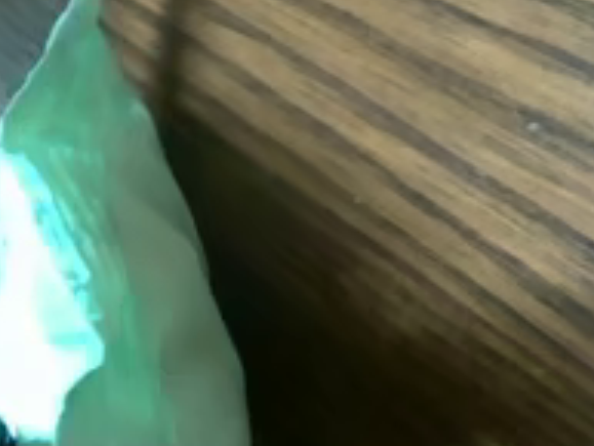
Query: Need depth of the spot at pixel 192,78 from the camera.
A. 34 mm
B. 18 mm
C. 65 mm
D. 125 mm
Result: D.
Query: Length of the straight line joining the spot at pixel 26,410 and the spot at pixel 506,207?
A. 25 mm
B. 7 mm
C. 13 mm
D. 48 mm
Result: D.
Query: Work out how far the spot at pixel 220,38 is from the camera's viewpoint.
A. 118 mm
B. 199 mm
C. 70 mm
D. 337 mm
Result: A.
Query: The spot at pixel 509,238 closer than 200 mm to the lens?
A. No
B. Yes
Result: B.
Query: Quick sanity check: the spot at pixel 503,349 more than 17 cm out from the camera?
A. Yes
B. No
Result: B.
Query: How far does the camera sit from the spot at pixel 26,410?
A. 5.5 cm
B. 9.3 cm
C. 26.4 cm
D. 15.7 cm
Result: B.
